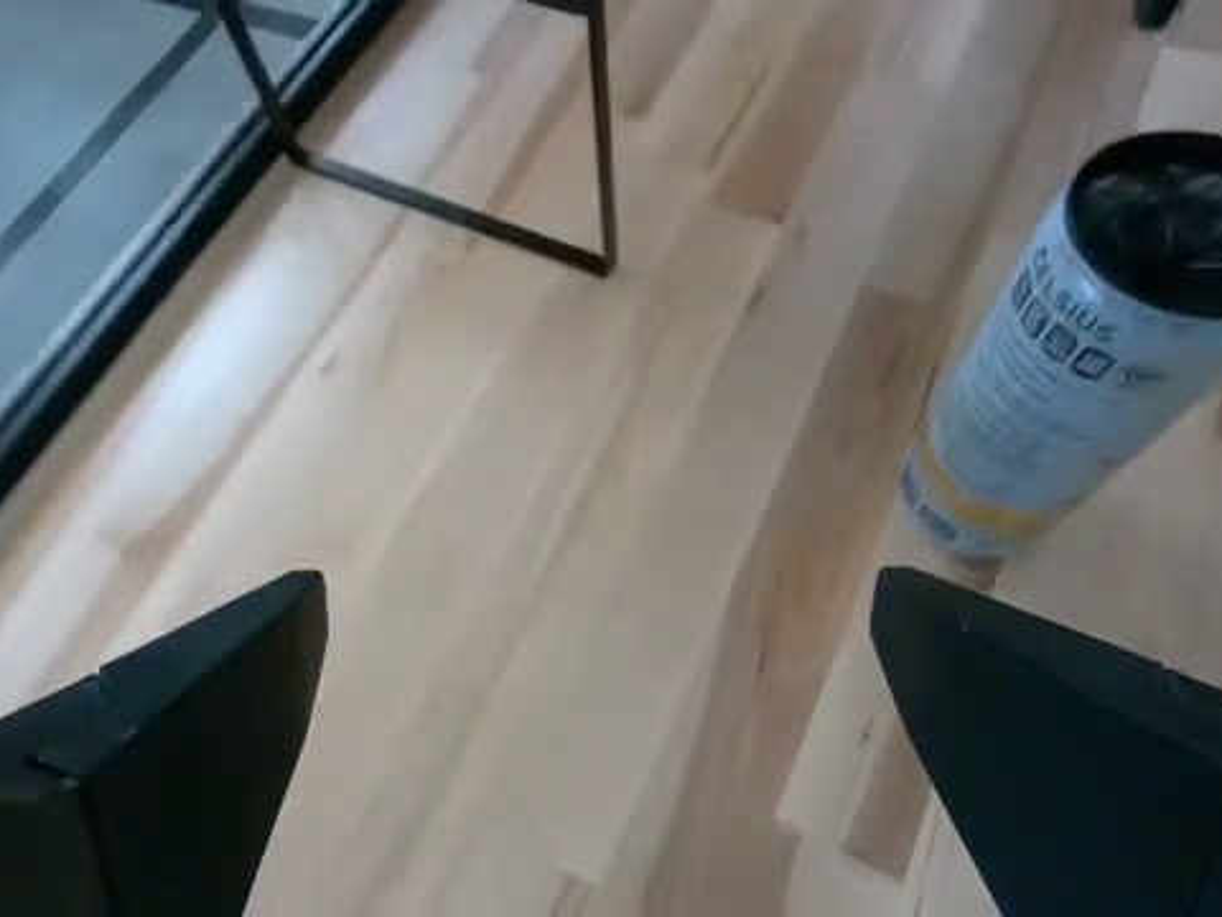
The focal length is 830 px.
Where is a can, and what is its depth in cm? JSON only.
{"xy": [1179, 253], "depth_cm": 18.4}
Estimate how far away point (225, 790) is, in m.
0.079
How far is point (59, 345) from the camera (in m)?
0.409
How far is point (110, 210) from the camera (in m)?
1.715
